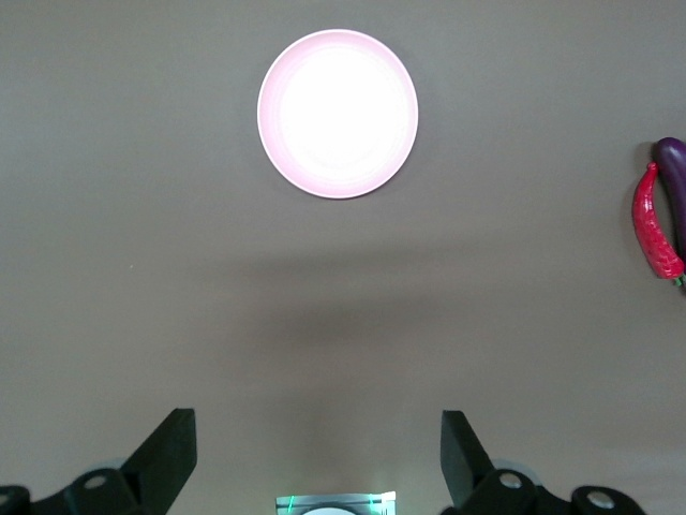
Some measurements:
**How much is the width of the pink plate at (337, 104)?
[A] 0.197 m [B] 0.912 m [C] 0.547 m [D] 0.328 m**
A

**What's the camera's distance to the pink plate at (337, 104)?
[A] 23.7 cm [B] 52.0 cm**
B

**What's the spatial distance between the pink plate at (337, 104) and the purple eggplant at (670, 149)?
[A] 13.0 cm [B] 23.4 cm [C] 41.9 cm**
C

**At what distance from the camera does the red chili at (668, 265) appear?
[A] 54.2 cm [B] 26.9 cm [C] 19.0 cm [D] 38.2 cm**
A

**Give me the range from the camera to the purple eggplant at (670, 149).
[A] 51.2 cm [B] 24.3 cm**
A

